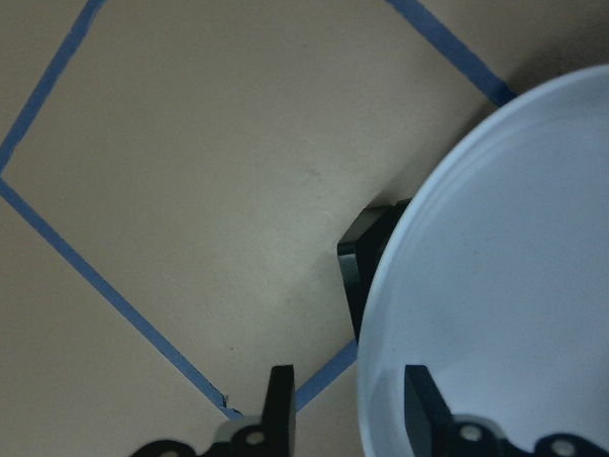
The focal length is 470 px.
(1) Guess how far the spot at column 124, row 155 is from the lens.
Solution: The spot at column 124, row 155 sits about 10.7 inches away.
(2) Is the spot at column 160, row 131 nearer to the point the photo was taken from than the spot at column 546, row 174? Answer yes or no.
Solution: no
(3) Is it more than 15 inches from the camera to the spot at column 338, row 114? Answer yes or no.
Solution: no
